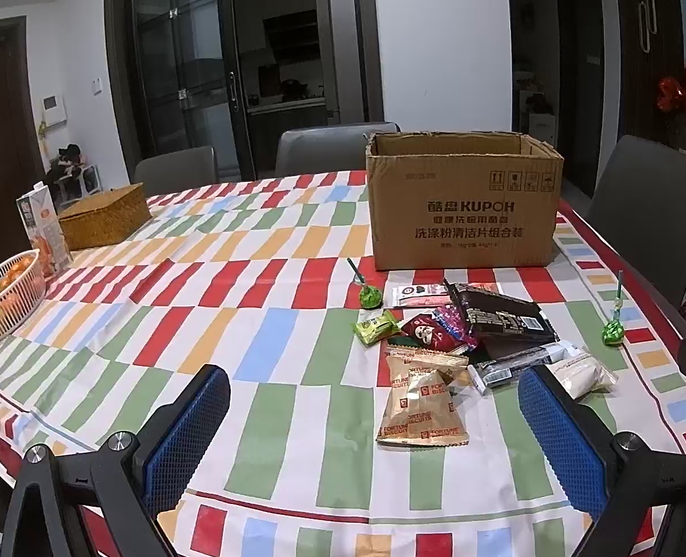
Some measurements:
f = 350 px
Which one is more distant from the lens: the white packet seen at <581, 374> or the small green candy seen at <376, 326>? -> I think the small green candy.
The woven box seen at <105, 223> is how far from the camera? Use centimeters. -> The woven box seen at <105, 223> sits about 64.9 cm away.
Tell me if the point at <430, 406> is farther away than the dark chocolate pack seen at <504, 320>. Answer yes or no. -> No
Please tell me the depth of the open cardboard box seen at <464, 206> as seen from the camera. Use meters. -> Roughly 0.376 m from the viewpoint.
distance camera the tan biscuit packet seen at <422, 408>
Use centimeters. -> Looks like 23.5 cm.
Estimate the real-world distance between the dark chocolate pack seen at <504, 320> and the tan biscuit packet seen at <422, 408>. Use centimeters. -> 11.0 cm or so.
